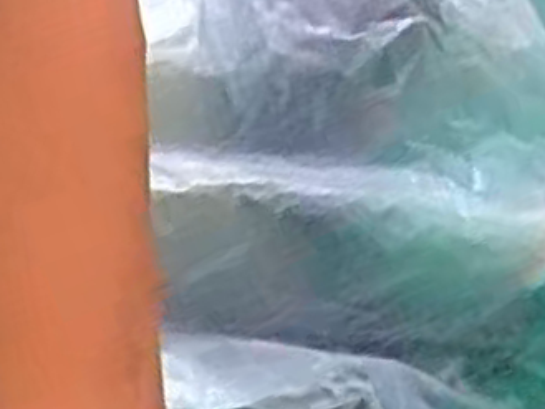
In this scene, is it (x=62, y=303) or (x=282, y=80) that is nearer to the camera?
(x=62, y=303)

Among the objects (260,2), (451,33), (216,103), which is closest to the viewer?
(216,103)

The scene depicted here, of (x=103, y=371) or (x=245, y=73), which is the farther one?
(x=245, y=73)

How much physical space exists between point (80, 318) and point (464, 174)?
0.777 feet

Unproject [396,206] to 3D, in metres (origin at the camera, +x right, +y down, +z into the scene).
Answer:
(0.042, 0.001, 0.404)

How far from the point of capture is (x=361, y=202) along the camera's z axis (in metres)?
0.397

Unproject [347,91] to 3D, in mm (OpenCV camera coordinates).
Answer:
(27, -41, 429)

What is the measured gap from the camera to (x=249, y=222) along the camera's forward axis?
0.373 metres

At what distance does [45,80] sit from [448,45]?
24.3 cm

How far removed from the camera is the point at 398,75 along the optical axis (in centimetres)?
44.9

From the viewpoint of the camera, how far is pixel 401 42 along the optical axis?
0.452 meters

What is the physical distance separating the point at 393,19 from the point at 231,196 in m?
0.125

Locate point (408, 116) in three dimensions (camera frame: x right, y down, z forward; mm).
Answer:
(51, -33, 447)

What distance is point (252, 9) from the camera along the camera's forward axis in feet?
1.351

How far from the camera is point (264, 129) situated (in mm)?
391

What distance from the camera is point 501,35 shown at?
513 millimetres

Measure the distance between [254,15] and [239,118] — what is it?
0.151ft

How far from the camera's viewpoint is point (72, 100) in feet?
0.849

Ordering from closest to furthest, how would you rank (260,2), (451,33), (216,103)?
(216,103), (260,2), (451,33)

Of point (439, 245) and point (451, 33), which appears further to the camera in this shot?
point (451, 33)

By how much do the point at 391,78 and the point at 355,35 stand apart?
23mm

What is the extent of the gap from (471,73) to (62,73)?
252mm

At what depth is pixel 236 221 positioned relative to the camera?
36.9cm
